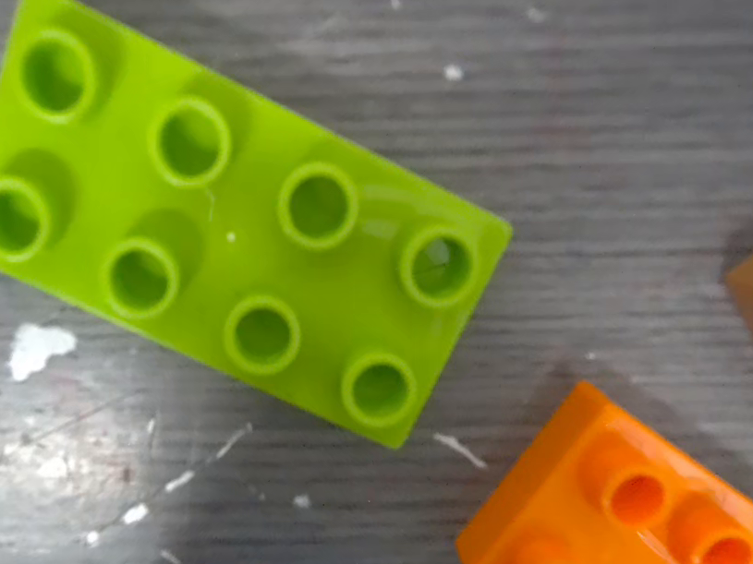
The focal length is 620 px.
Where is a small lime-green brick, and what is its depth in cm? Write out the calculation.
Location: (160, 196)
Endpoints: (152, 340), (273, 103)
Span in pixels = sqrt((273 - 152)**2 + (340 - 103)**2) = 266 px
Physical span ~ 3.0 cm
Distance = focal length * physical span / span in pixels = 620 * 3.0 / 266 = 7.0 cm
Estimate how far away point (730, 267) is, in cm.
8.5
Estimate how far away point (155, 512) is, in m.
0.10
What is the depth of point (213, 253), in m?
0.08
